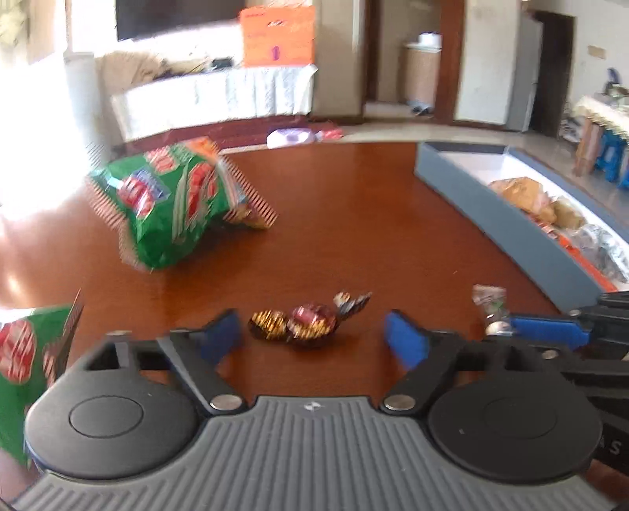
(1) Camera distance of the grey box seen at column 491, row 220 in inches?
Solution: approx. 9.0 inches
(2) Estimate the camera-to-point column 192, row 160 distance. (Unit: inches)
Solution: approx. 7.9 inches
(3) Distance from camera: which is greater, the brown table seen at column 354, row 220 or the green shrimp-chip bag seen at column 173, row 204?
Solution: the brown table
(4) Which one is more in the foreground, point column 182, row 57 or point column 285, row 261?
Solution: point column 285, row 261
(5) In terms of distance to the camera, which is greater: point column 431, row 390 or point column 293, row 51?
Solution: point column 293, row 51
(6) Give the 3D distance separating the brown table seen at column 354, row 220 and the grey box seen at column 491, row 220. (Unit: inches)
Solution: approx. 5.0 inches
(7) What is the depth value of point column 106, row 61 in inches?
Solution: approx. 55.7 inches
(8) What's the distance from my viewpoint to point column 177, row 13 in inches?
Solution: approx. 53.2 inches
